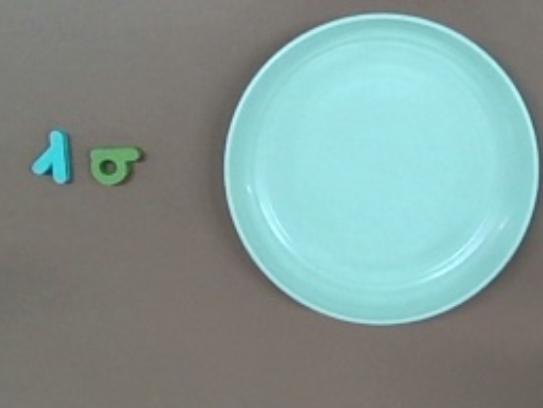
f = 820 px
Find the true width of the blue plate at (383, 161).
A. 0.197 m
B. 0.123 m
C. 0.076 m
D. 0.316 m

A

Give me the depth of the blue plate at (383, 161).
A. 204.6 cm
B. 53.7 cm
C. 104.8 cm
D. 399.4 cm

B

